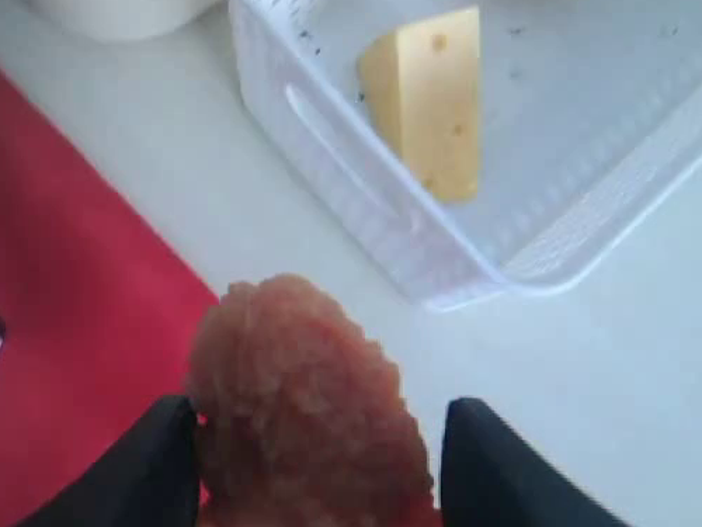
Relative to the camera, pixel (124, 166) sits at a depth of 26 cm.
Looking at pixel (542, 41) and pixel (367, 153), the one further back is pixel (542, 41).
The Euclidean distance from pixel (108, 162) to pixel (61, 380) measures 8 cm.
Between pixel (542, 41) and pixel (306, 122), the distance is 13 cm.
As far as I can tell, pixel (306, 122) is 22 cm from the camera.
A straight line from pixel (124, 166) to pixel (367, 153) would be 12 cm long.
The z-distance from the camera to pixel (93, 273) is 25 cm.
The distance from the camera to pixel (108, 162) is 26 cm.
